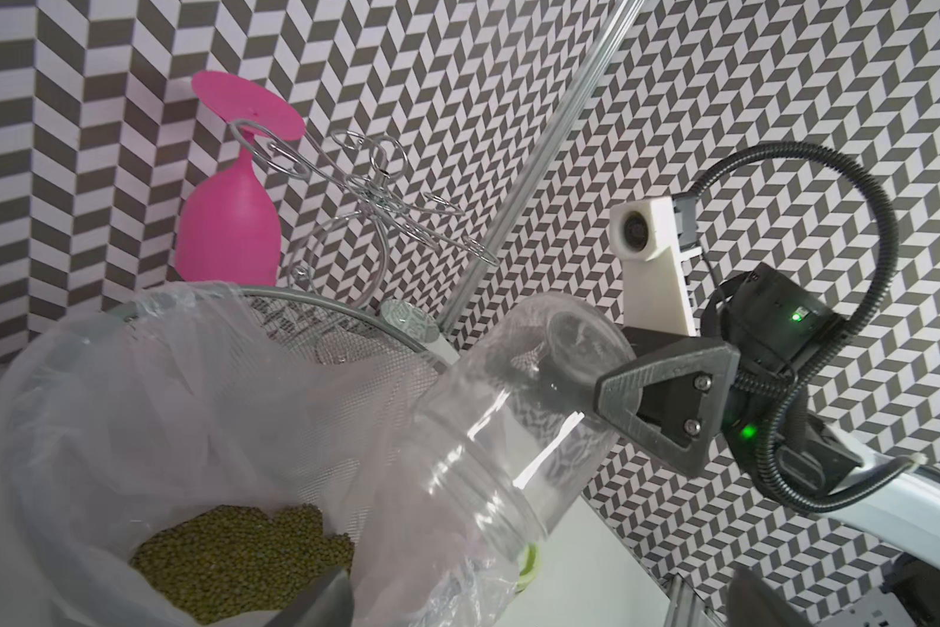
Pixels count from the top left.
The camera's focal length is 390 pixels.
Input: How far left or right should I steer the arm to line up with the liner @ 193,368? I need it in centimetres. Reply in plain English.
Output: Measured left/right from the fingertips, the liner @ 193,368 sits 20.6 centimetres to the left.
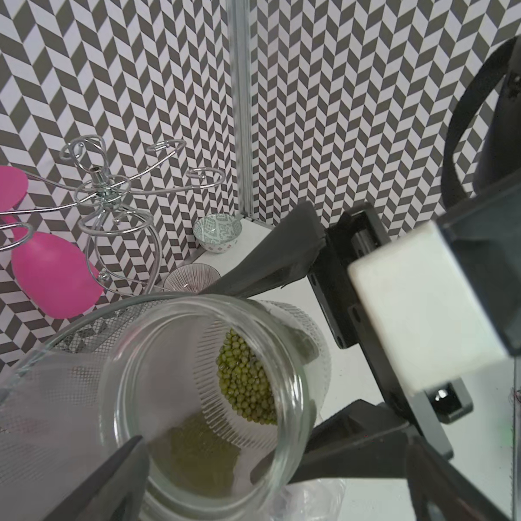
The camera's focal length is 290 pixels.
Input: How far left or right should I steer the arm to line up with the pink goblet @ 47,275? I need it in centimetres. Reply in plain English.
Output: Measured left/right from the fingertips, the pink goblet @ 47,275 sits 24.8 centimetres to the left.
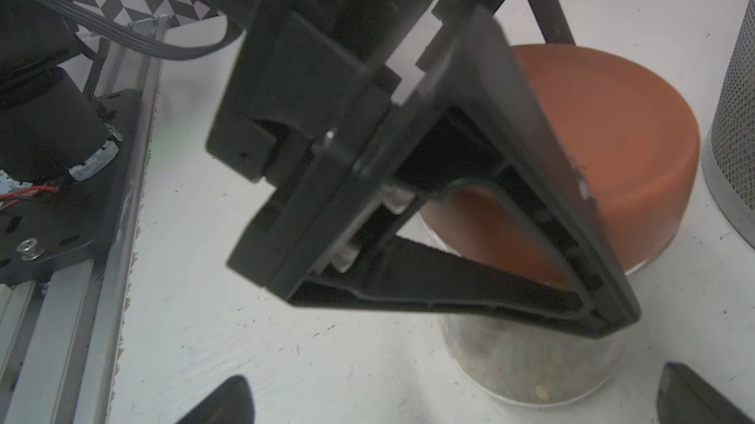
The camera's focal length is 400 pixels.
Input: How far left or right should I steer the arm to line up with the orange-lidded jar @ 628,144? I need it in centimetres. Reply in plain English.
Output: Measured left/right from the fingertips, the orange-lidded jar @ 628,144 sits 5.4 centimetres to the right.
